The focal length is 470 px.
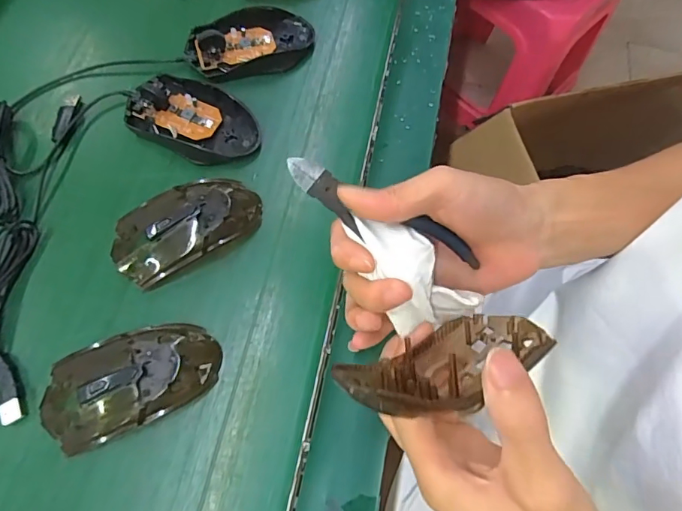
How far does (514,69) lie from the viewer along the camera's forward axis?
938 mm

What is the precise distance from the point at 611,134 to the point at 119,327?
1.11 m

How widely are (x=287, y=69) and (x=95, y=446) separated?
0.33 meters

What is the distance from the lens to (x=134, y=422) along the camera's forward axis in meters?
0.30

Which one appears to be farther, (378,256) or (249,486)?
(249,486)

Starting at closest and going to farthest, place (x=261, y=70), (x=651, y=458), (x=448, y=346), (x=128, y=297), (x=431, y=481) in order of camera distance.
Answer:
(x=431, y=481)
(x=448, y=346)
(x=651, y=458)
(x=128, y=297)
(x=261, y=70)

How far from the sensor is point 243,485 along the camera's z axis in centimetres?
31.0

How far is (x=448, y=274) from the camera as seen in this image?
30.1 centimetres

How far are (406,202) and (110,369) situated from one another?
210 mm

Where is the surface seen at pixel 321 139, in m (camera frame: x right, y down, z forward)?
(-0.016, -0.101, 0.393)

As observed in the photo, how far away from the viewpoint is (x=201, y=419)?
1.055ft

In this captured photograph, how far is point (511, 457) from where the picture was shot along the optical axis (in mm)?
201

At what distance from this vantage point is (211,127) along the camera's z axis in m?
0.38

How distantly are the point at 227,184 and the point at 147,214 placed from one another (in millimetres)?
62

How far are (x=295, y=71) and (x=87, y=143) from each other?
0.621 feet

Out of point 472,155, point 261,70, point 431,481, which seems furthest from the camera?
point 472,155

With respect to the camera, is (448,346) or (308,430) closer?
(448,346)

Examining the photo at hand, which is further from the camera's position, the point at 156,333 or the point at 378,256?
the point at 156,333

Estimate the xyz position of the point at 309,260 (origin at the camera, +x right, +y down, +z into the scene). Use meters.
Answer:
(-0.024, 0.003, 0.357)

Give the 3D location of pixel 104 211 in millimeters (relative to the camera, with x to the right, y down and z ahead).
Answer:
(-185, -35, 365)

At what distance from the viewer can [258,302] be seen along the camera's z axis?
1.139ft

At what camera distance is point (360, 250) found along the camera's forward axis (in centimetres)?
26.0

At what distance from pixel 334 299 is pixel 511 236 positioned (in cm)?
13.7
